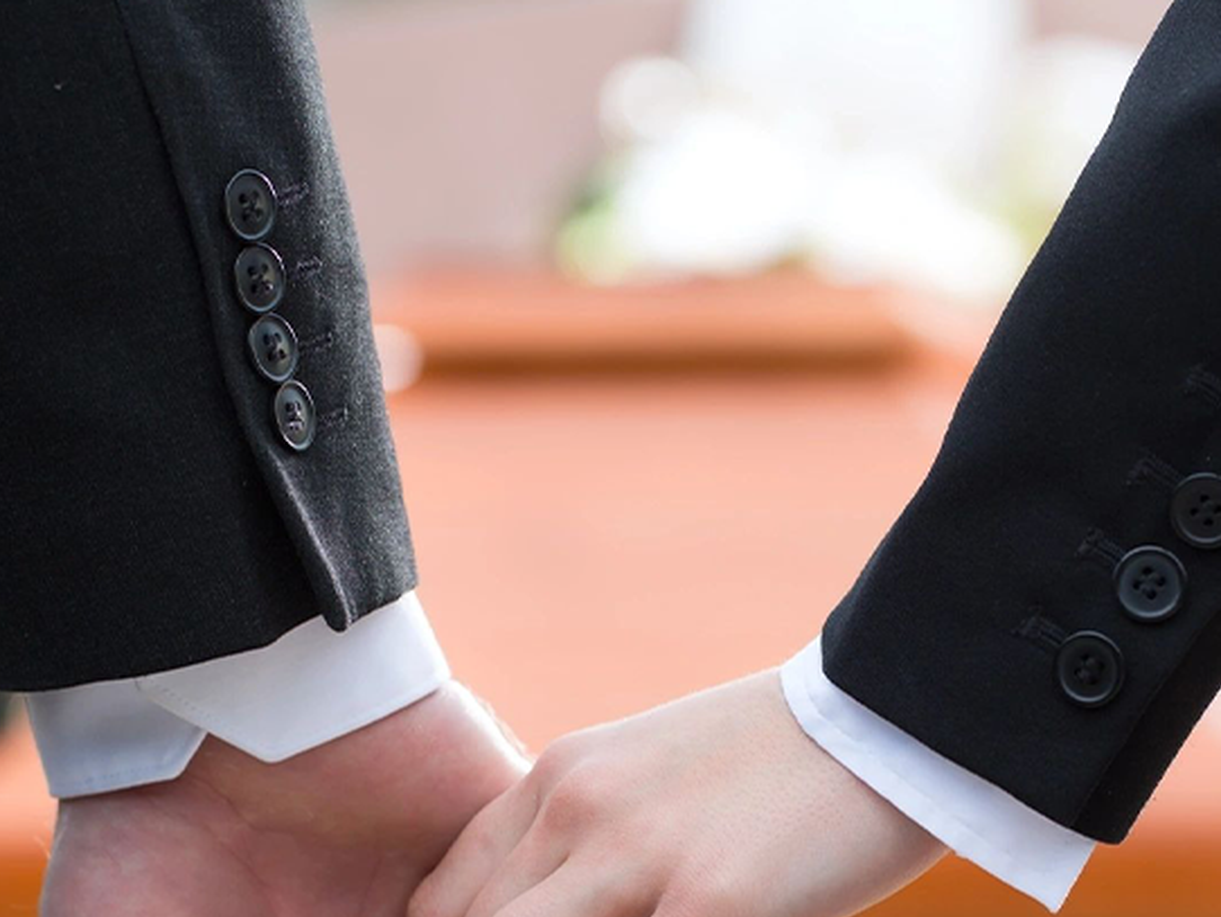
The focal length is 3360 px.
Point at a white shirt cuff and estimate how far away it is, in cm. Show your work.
Pixel: (237, 701)
Edge pixels: (39, 751), (440, 647)
Span in pixels = √((440 - 39)² + (751 - 647)²) = 414 px
Real span ≈ 9.2 cm
Distance = focal length · real span / span in pixels = 3360 · 9.2 / 414 = 74.7 cm
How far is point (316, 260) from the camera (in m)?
0.706
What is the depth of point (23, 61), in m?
0.673
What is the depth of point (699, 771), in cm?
70.5
